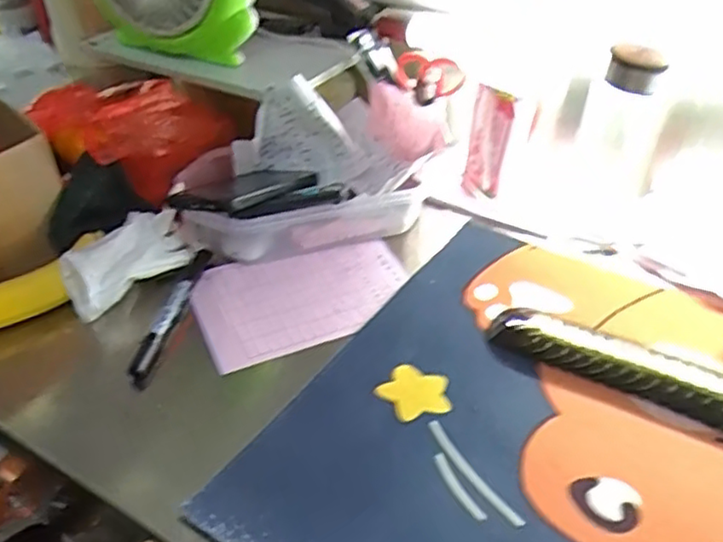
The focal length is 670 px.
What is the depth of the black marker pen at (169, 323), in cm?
62.2
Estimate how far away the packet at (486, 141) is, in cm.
74.9
